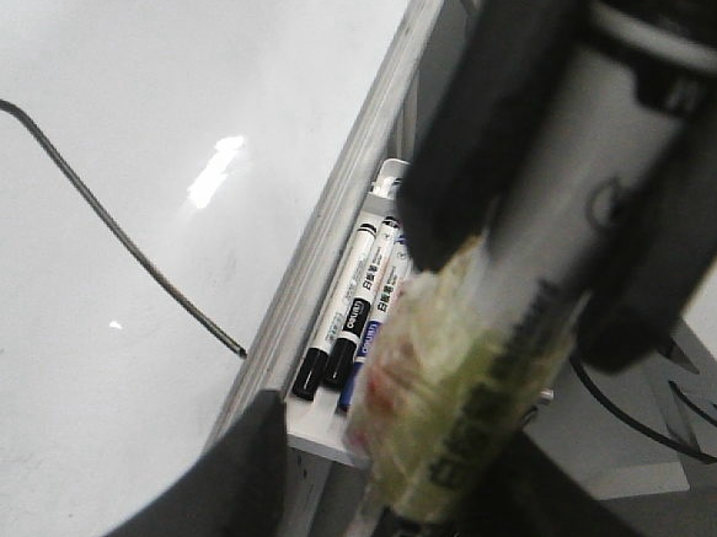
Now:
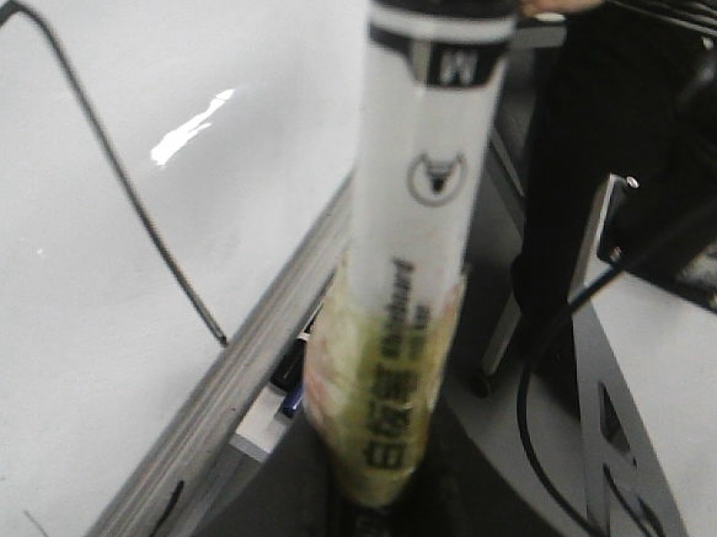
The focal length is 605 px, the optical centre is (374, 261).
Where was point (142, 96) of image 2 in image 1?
[111, 155]
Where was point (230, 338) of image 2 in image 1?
[248, 349]
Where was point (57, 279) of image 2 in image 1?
[76, 335]
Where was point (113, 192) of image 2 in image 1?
[107, 247]
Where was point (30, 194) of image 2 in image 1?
[33, 268]
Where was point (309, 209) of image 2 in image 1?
[297, 214]
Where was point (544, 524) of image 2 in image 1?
on the gripper
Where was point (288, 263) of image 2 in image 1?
[288, 268]
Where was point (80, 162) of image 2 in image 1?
[71, 229]
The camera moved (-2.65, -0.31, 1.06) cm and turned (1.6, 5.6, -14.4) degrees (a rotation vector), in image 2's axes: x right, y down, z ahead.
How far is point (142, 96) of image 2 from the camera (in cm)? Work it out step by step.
Match in image 1: (111, 155)
Lens distortion: small
Without the rotation = (111, 155) rotated by (-1.6, -5.6, 14.4) degrees = (75, 96)
Disparity in x = 75 - 142 = -67 px
Pixels from centre = 75 - 374 = -299 px
Depth = (focal length × move right - pixels from centre × move ahead) / disparity = (605 × (-2.65) - (-299) × 1.06) / (-67) = (-1603.25 - (-316.94)) / (-67) = -1286.31 / (-67) = 19.2 cm
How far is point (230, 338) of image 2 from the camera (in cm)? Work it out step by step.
Match in image 1: (248, 349)
Lens distortion: small
Without the rotation = (248, 349) rotated by (-1.6, -5.6, 14.4) degrees = (164, 326)
Disparity in x = 164 - 230 = -66 px
Pixels from centre = 164 - 374 = -210 px
Depth = (focal length × move right - pixels from centre × move ahead) / disparity = (605 × (-2.65) - (-210) × 1.06) / (-66) = (-1603.25 - (-222.6)) / (-66) = -1380.65 / (-66) = 20.9 cm
